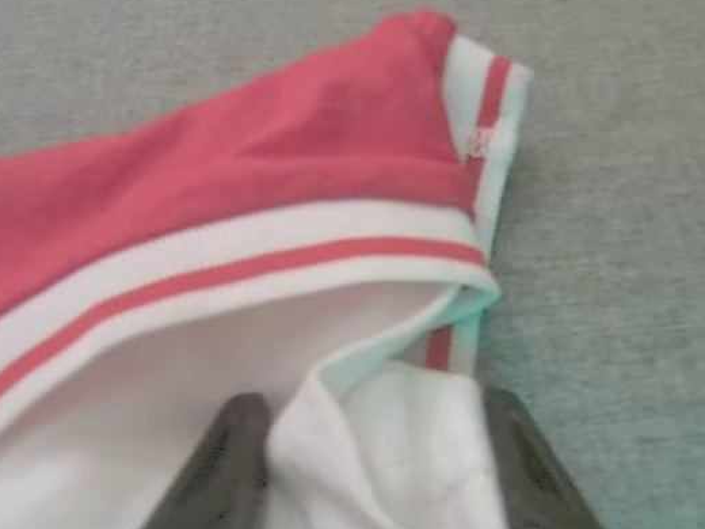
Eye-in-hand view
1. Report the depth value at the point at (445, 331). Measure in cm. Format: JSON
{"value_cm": 10}
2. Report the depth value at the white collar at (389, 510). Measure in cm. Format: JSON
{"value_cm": 8}
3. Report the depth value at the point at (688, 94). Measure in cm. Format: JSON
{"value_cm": 14}
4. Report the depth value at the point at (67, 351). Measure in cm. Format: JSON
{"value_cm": 9}
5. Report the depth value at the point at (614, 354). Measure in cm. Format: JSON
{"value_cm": 10}
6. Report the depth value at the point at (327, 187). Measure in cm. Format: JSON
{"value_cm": 10}
